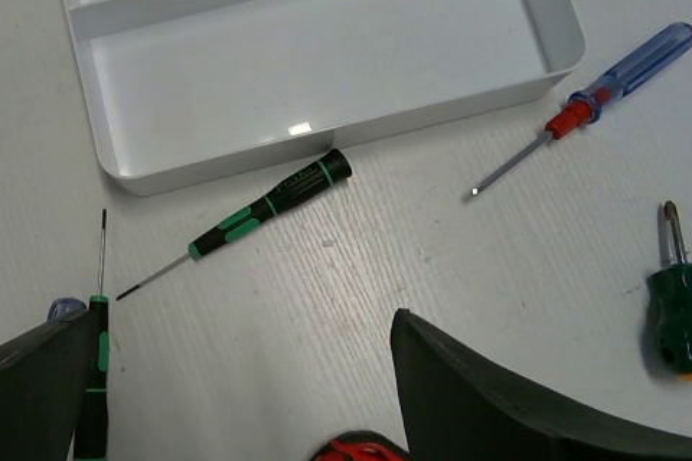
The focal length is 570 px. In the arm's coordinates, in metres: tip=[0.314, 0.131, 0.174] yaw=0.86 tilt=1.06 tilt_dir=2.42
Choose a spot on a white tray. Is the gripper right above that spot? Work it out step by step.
White tray: pixel (247, 39)
Where the gripper would land: (248, 345)
Offset right in the picture ≈ -0.002 m
Offset up in the picture ≈ 0.179 m
Picture right, in the arm's axes = (cos(yaw), sin(yaw)) = (cos(0.86), sin(0.86)) = (0.652, 0.758)
Picture up, in the arm's axes = (-sin(yaw), cos(yaw)) = (-0.758, 0.652)
Move = offset right · picture right + offset up · picture up = -0.002 · (0.652, 0.758) + 0.179 · (-0.758, 0.652) = (-0.137, 0.115) m
Target = tip + move = (0.314, 0.131) + (-0.137, 0.115) = (0.177, 0.246) m
Length of the move = √((-0.137)² + 0.115²) = 0.179 m
Lined up (within 0.02 m)? 0.179 ≥ 0.02, so no
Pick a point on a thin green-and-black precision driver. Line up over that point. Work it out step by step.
Thin green-and-black precision driver: pixel (330, 169)
Where the gripper would land: (248, 345)
Offset right in the picture ≈ 0.044 m
Offset up in the picture ≈ 0.095 m
Picture right, in the arm's axes = (cos(yaw), sin(yaw)) = (cos(0.86), sin(0.86)) = (0.652, 0.758)
Picture up, in the arm's axes = (-sin(yaw), cos(yaw)) = (-0.758, 0.652)
Move = offset right · picture right + offset up · picture up = 0.044 · (0.652, 0.758) + 0.095 · (-0.758, 0.652) = (-0.043, 0.095) m
Target = tip + move = (0.314, 0.131) + (-0.043, 0.095) = (0.271, 0.226) m
Length of the move = √((-0.043)² + 0.095²) = 0.104 m
Already lined up (within 0.02 m)? 0.104 ≥ 0.02, so no
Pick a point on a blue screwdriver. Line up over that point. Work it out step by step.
Blue screwdriver: pixel (650, 59)
Where the gripper would land: (248, 345)
Offset right in the picture ≈ 0.229 m
Offset up in the picture ≈ 0.162 m
Picture right, in the arm's axes = (cos(yaw), sin(yaw)) = (cos(0.86), sin(0.86)) = (0.652, 0.758)
Picture up, in the arm's axes = (-sin(yaw), cos(yaw)) = (-0.758, 0.652)
Move = offset right · picture right + offset up · picture up = 0.229 · (0.652, 0.758) + 0.162 · (-0.758, 0.652) = (0.027, 0.279) m
Target = tip + move = (0.314, 0.131) + (0.027, 0.279) = (0.341, 0.410) m
Length of the move = √(0.027² + 0.279²) = 0.280 m
Already lined up (within 0.02 m)? 0.280 ≥ 0.02, so no
